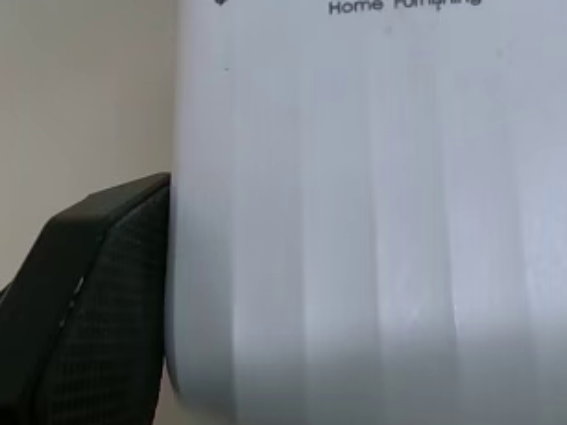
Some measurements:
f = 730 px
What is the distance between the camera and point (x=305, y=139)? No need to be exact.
8cm
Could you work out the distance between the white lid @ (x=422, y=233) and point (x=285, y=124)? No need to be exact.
2cm
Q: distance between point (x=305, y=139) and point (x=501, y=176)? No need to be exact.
2cm
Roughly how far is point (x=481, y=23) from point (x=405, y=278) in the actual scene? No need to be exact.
3cm
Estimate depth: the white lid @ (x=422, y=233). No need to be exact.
7cm
